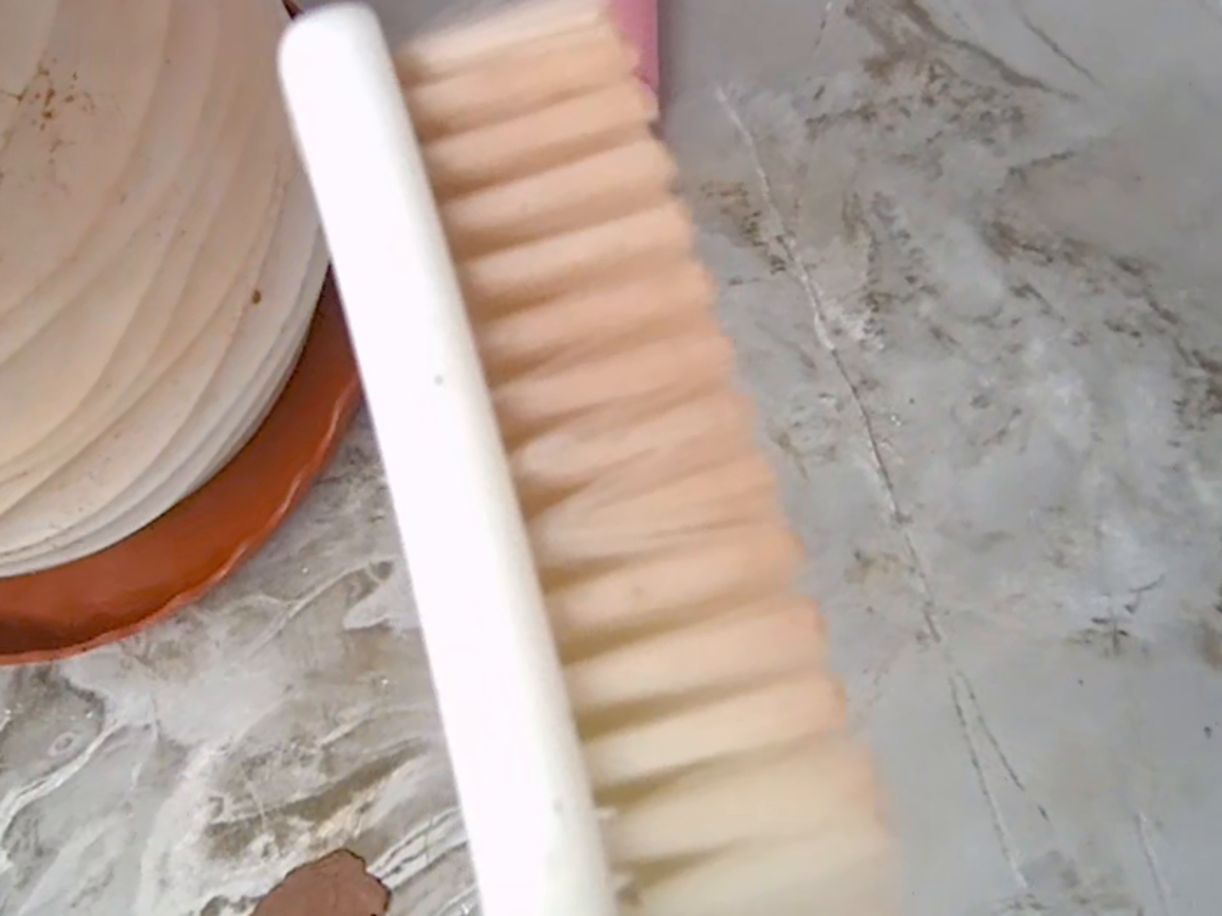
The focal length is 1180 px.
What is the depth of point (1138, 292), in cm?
31.5
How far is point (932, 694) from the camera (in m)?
0.30
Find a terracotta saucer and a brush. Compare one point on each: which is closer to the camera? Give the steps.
Terracotta saucer: at (41, 614), depth ≈ 33.0 cm
Brush: at (670, 796), depth ≈ 9.0 cm
Compare the depths: 9.0 < 33.0
Answer: brush
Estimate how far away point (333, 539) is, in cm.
34.2
